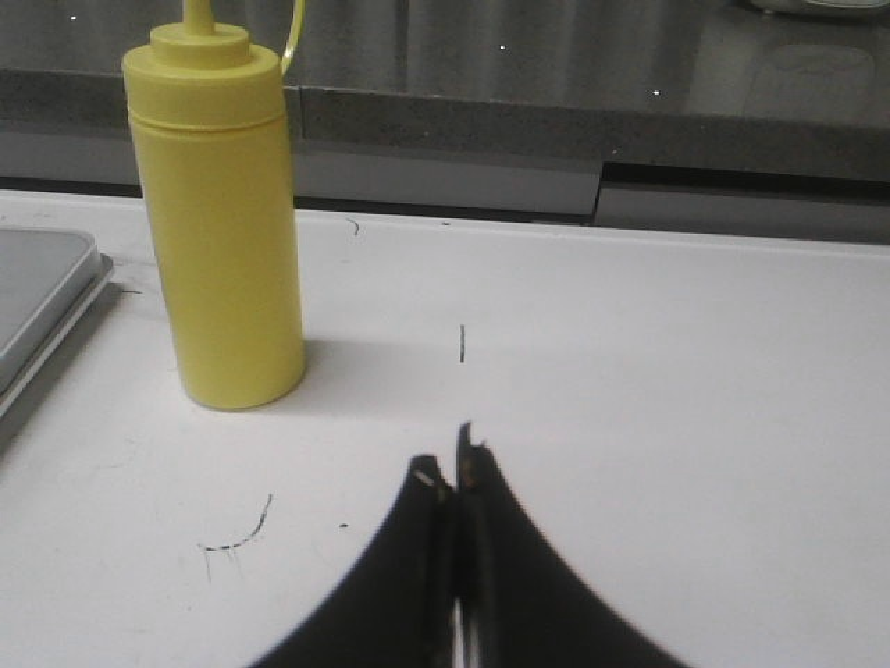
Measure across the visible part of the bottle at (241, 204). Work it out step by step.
Physical size: about 5.9 cm
Edge pixels: (147, 205), (293, 204)
Size in the image = sqrt((293 - 147)^2 + (205 - 204)^2) = 146 px
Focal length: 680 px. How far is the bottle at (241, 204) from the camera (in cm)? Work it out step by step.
Depth = focal length * physical size / size in the image = 680 * 5.9 / 146 = 27.5 cm
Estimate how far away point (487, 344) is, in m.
0.40
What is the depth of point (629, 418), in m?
0.35
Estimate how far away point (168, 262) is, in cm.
29.8
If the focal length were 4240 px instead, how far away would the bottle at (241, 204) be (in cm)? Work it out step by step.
Depth = focal length * physical size / size in the image = 4240 * 5.9 / 146 = 171.3 cm
